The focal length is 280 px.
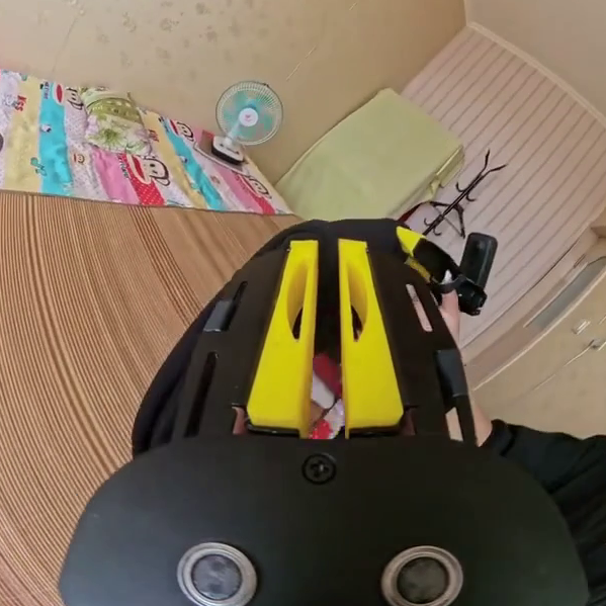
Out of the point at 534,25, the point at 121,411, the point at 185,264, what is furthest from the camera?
the point at 534,25

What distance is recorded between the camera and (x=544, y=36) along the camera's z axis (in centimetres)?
120.1

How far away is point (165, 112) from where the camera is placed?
134.9cm

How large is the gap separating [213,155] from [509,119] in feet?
9.18

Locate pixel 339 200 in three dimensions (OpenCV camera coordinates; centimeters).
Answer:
(32.3, -91.4, 243.7)

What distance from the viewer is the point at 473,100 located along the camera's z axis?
2.08 m

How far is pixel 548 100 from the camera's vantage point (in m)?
1.67

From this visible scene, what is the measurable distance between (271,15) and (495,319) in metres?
3.27

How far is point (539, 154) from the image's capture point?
1.90 meters

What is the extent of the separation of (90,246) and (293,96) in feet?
6.22

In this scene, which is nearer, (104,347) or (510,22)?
(104,347)

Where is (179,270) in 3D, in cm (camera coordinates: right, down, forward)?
(-37.3, -8.6, 82.1)

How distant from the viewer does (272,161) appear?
2.30m

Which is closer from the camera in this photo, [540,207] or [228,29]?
[228,29]

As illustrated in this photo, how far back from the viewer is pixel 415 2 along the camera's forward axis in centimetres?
138.1

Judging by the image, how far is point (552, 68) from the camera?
1463mm

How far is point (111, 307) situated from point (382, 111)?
269.2cm

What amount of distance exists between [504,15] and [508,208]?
2046mm

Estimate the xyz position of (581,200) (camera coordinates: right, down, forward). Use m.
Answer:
(2.702, -0.860, 1.802)

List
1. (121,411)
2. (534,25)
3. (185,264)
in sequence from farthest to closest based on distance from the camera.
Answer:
1. (534,25)
2. (185,264)
3. (121,411)

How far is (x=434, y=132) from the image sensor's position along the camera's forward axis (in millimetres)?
2069

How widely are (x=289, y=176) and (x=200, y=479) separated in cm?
281.8
